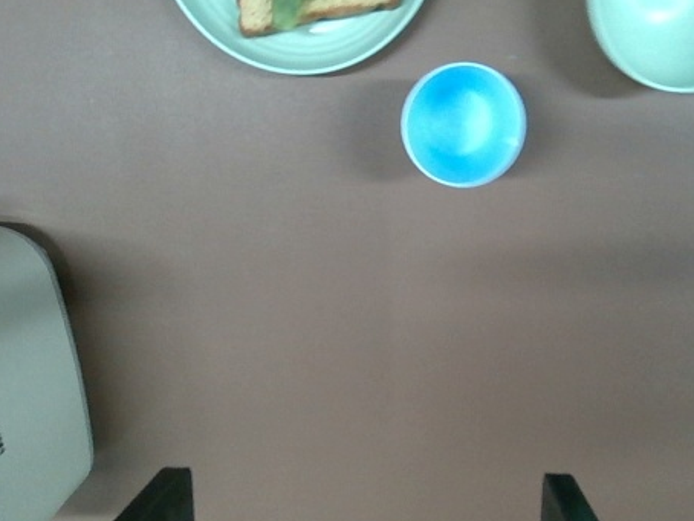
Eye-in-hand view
camera proximity the point at column 671, row 162 vs the point at column 567, row 430: The point at column 671, row 162
the point at column 587, row 147 observed depth: 17.6in
3D distance between the point at column 23, row 139 and the point at column 671, row 162: 20.1in
the point at column 248, row 356 depth estimate: 20.7in
the point at column 248, row 356 ↔ the point at column 384, row 416 distance: 5.2in
